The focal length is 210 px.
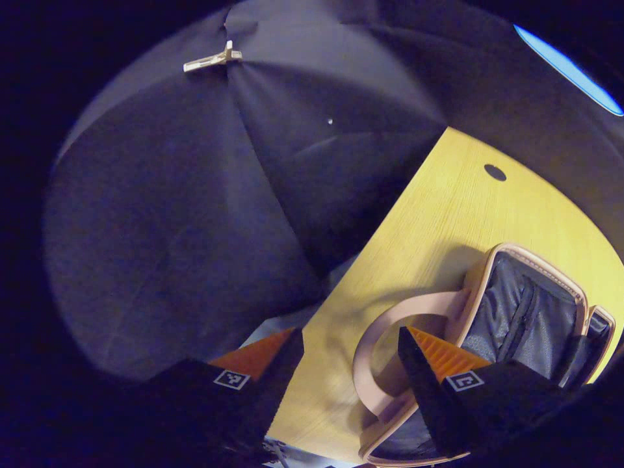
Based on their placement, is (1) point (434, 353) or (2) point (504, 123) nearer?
(1) point (434, 353)

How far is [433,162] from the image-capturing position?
0.347 metres

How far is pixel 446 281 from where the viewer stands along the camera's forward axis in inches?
9.01

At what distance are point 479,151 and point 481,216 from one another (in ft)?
0.778

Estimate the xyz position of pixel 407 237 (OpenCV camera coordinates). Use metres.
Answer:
(0.134, 0.005, 0.272)

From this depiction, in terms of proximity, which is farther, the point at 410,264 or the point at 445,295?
the point at 410,264

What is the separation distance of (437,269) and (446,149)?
333 mm

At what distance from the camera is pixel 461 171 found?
1.080 feet

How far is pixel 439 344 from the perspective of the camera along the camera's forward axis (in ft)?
0.305

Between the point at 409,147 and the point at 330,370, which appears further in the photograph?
the point at 409,147

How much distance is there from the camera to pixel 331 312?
0.232m

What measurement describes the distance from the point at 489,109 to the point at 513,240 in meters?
0.312

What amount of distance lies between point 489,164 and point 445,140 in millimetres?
129

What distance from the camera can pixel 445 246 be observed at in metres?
0.255

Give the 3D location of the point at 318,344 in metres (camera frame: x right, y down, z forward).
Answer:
(0.001, 0.146, 0.213)

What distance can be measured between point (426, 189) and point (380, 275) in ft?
0.649

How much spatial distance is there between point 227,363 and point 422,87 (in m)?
0.552

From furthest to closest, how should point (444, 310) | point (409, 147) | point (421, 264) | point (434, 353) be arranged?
point (409, 147) > point (421, 264) > point (444, 310) > point (434, 353)

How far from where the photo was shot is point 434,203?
0.298 m

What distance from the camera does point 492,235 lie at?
0.820ft

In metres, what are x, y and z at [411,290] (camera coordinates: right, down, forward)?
(0.123, 0.083, 0.232)

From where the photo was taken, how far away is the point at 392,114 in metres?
0.373

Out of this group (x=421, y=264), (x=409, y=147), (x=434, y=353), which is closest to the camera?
(x=434, y=353)
